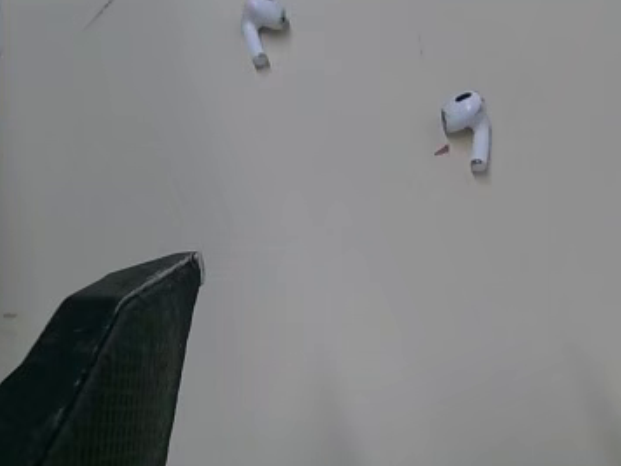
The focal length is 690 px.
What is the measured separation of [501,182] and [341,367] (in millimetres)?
88

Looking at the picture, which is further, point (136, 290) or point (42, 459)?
point (136, 290)

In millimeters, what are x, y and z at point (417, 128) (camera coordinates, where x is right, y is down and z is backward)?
(40, -39, -252)

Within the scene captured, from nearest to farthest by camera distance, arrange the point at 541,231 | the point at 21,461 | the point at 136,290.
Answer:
the point at 21,461
the point at 136,290
the point at 541,231

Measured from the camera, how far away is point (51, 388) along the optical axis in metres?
0.07

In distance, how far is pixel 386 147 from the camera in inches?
9.80

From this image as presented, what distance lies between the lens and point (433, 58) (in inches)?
10.43

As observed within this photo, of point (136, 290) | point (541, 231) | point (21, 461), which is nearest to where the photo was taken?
point (21, 461)

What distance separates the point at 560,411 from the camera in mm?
198

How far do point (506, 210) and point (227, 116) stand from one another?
4.28 inches

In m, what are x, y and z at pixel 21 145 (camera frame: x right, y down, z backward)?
(-0.104, -0.032, -0.256)

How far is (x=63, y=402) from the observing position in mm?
65

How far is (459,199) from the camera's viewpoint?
23.8 centimetres

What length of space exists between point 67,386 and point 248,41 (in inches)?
8.79

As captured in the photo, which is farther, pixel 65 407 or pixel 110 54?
pixel 110 54

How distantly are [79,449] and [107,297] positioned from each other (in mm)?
20

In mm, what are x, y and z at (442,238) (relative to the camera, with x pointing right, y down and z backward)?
(46, 2, -232)

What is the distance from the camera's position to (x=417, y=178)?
24.3 cm

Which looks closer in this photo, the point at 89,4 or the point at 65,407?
the point at 65,407

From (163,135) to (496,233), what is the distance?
0.13 metres

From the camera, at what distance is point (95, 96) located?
26.4cm

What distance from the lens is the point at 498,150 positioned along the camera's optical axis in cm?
24.6

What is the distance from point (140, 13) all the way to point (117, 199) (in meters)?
0.09
